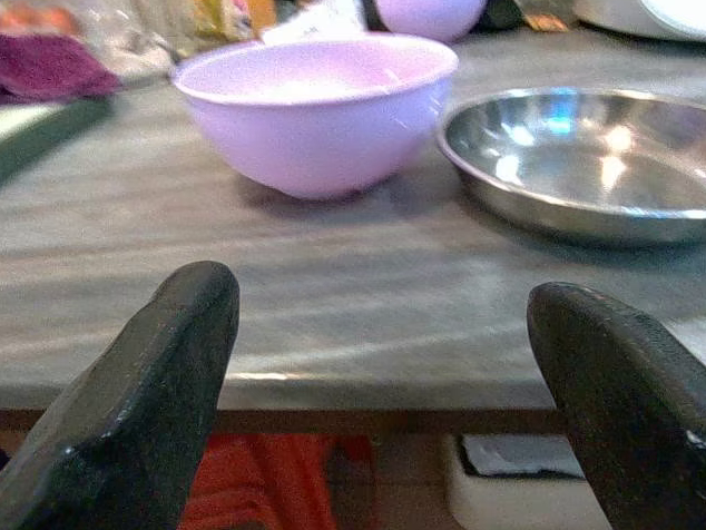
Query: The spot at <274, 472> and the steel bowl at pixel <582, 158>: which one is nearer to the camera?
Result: the steel bowl at pixel <582, 158>
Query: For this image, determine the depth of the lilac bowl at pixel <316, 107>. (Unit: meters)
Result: 0.178 meters
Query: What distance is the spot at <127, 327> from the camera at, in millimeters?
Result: 71 millimeters
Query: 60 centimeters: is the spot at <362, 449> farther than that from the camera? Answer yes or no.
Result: yes
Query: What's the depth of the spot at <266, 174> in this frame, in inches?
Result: 8.5 inches
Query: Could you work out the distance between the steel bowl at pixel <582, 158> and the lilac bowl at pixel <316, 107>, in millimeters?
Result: 158 millimeters
